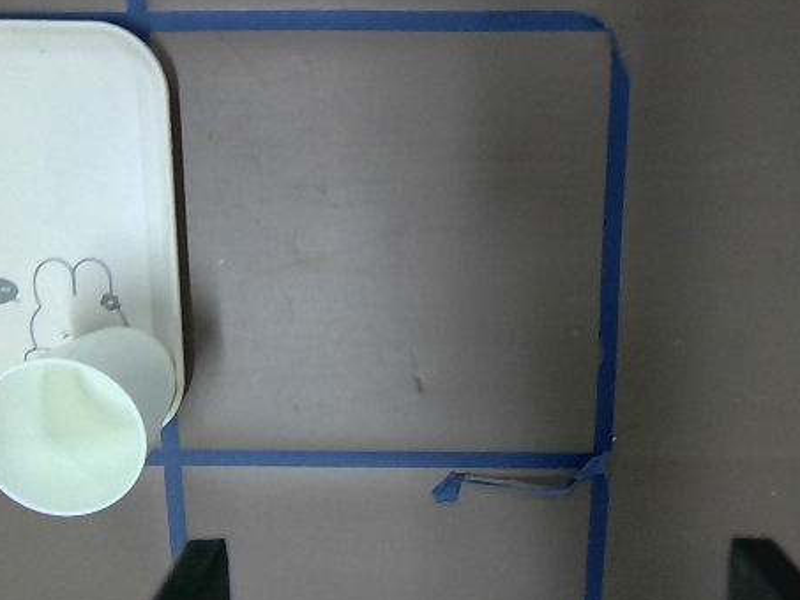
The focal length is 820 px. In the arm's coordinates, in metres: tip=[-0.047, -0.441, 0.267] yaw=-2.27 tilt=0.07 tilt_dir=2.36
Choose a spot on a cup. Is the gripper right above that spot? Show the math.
Cup: at (71, 420)
Spot straight below the gripper: (452, 275)
Error right in the image ≈ -0.202 m
Error up in the image ≈ -0.071 m
Image right, in the arm's axes = (cos(yaw), sin(yaw)) = (cos(-2.27), sin(-2.27)) = (-0.644, -0.765)
Image up, in the arm's axes = (-sin(yaw), cos(yaw)) = (0.765, -0.644)
Move = error right × image right + error up × image up = -0.202 × (-0.644, -0.765) + (-0.071) × (0.765, -0.644) = (0.076, 0.200) m
Target = tip + move = (-0.047, -0.441) + (0.076, 0.200) = (0.029, -0.241) m
Distance to move = √(0.076² + 0.200²) = 0.214 m
Lined up (within 0.02 m)? 0.214 ≥ 0.02, so no
